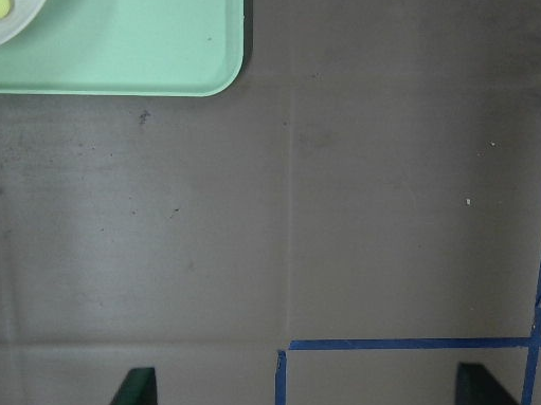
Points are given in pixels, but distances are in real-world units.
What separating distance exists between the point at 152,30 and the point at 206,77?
5.5 cm

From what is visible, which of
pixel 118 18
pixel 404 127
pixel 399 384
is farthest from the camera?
pixel 399 384

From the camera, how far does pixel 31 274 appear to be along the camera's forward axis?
432 millimetres

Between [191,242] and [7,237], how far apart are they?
158mm

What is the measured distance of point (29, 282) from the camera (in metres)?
0.43

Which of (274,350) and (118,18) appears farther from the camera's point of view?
(274,350)

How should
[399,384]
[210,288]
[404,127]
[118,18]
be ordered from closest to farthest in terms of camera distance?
1. [118,18]
2. [404,127]
3. [210,288]
4. [399,384]

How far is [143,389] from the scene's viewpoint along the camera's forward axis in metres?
0.13

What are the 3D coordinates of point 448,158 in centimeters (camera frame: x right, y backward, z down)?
(15.2, -41.7, -3.8)

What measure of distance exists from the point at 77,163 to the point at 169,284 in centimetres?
13.1

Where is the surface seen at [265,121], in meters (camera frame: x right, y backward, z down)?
(-0.004, -0.405, -0.068)

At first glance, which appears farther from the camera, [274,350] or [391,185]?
[274,350]

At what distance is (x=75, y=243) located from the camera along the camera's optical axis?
1.396 ft

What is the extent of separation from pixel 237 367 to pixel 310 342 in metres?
0.07

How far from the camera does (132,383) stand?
133 millimetres

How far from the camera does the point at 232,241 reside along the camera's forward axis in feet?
1.41

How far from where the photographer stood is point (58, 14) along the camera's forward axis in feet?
1.25

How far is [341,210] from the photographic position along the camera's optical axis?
16.73 inches

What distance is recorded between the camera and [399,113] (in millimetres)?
407

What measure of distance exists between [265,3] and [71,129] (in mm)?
188

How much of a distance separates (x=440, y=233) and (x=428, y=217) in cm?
1.9

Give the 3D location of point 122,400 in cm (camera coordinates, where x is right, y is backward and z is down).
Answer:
(-3.7, -12.4, 5.0)

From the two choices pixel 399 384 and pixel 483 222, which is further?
pixel 399 384
